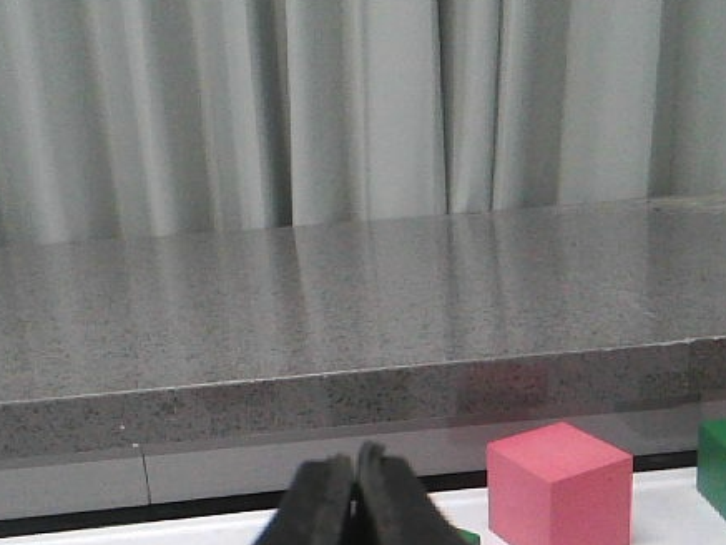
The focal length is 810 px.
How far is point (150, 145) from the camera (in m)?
1.10
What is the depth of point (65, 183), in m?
1.11
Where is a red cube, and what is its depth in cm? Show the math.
Location: (559, 500)
Edges: (489, 497), (630, 497)
Size in the image = 630 - 489 = 141 px
Real size ~ 8.2 cm
Distance from the camera = focal length * real size / size in the image = 810 * 8.2 / 141 = 47.1 cm
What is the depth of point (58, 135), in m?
1.10
